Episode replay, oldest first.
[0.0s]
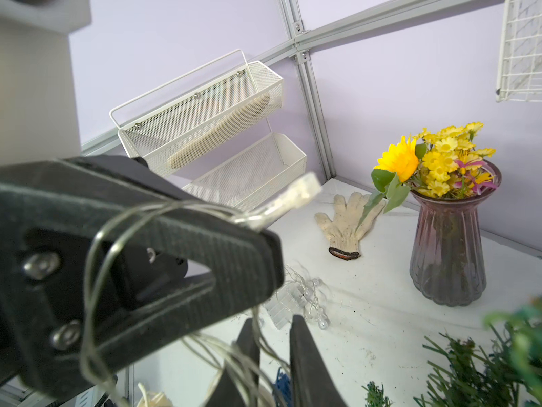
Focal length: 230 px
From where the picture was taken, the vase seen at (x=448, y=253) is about thirty-three centimetres away.
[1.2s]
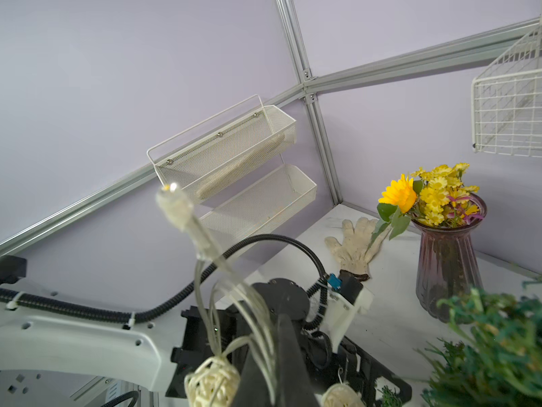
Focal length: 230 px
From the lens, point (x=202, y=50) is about fifty-five centimetres away.
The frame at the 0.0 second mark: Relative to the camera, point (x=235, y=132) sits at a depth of forty-eight centimetres.
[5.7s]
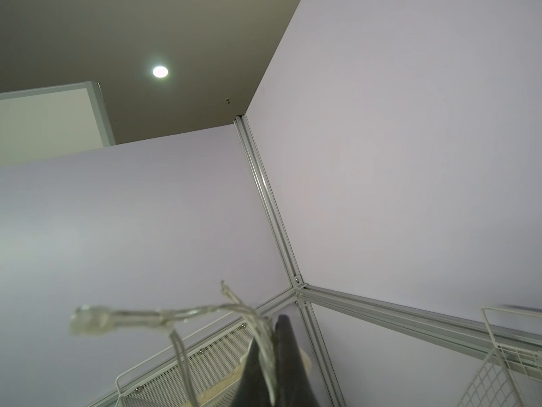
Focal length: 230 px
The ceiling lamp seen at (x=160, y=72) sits one hundred eighty-three centimetres from the camera.
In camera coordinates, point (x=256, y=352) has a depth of seven centimetres.
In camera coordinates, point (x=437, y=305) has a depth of thirty-five centimetres.
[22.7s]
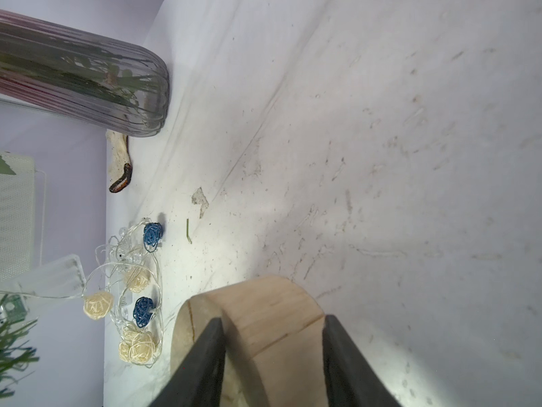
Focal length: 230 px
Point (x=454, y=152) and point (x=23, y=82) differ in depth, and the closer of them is point (x=454, y=152).
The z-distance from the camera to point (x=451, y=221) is eight centimetres.
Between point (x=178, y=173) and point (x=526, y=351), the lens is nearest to point (x=526, y=351).
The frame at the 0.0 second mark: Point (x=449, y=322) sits thirty-six centimetres from the camera.
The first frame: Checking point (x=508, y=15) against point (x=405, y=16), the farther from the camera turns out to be point (x=405, y=16).
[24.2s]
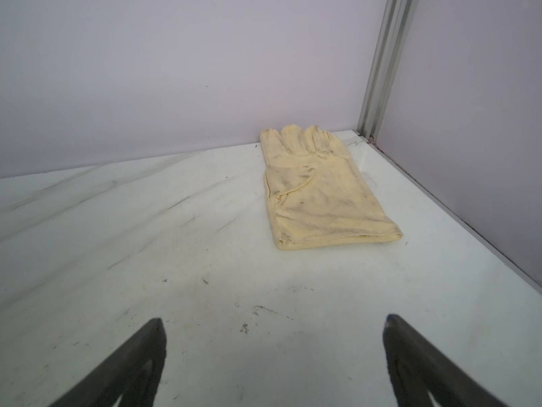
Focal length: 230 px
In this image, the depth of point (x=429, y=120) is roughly thirty-four centimetres.
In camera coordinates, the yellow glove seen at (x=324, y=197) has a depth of twenty-eight centimetres.
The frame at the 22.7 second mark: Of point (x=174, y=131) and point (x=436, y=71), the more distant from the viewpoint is point (x=174, y=131).
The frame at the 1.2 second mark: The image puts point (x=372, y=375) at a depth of twenty-six centimetres.
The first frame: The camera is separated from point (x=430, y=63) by thirty-eight centimetres.
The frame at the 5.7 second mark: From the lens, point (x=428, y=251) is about thirty-three centimetres away.
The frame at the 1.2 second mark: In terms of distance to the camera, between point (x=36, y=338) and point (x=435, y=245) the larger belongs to point (x=435, y=245).
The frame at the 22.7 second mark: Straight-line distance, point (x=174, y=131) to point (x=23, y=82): fourteen centimetres.
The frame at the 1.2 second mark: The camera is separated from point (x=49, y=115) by forty-five centimetres.
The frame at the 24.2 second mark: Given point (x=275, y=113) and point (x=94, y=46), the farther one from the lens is point (x=275, y=113).
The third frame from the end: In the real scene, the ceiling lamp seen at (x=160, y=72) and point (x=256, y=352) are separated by two hundred twenty-three centimetres, point to point.
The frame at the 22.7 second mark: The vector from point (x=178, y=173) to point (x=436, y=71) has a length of twenty-four centimetres.
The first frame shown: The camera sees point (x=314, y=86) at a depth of sixty-five centimetres.
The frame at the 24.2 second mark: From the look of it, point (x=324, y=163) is thirty-three centimetres from the camera.
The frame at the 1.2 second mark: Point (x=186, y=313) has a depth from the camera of twenty-seven centimetres.
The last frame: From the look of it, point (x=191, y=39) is thirty-one centimetres from the camera.
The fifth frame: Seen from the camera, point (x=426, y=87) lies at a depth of thirty-four centimetres.
